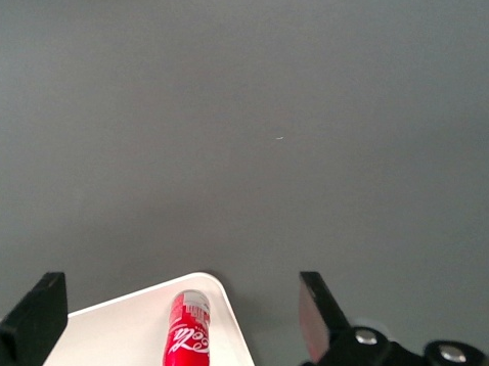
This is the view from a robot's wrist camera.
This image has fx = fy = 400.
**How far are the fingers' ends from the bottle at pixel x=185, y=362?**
31.0 centimeters

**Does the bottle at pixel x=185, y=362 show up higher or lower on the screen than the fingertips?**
lower

